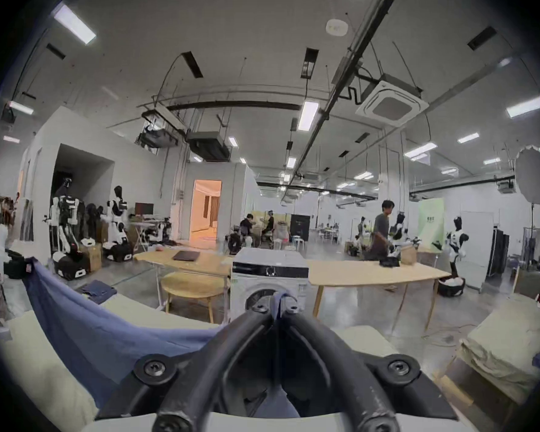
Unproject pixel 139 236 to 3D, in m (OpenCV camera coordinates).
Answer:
(-3.323, 0.482, 3.591)

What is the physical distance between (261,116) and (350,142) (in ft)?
14.35

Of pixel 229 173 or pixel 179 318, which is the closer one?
pixel 179 318

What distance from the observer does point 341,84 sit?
7.641 feet

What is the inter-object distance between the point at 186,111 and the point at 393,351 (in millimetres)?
7395

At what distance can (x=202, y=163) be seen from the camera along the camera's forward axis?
20.280 ft

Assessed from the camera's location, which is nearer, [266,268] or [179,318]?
[179,318]

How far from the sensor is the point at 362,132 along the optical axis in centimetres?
620.8

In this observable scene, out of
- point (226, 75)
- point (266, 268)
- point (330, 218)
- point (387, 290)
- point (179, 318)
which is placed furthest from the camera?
point (330, 218)

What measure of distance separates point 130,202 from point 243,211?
4019mm

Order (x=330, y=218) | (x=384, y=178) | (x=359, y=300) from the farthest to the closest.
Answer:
1. (x=330, y=218)
2. (x=384, y=178)
3. (x=359, y=300)

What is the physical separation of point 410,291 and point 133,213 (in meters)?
7.38

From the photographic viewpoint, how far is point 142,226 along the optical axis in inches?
148.10

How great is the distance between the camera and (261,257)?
1.39 m

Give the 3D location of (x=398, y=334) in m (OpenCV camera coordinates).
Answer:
(1.482, 1.372, 1.310)

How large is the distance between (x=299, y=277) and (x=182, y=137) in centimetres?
641.7

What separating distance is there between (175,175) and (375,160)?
8.34m

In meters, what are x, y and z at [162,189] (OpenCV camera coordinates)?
(-3.824, -0.967, 5.379)

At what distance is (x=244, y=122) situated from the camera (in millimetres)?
6889

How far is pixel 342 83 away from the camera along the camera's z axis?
7.528 ft

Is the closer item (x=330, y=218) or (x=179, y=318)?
(x=179, y=318)

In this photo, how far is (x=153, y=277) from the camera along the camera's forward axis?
2.41m

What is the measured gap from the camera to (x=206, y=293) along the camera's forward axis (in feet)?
4.75
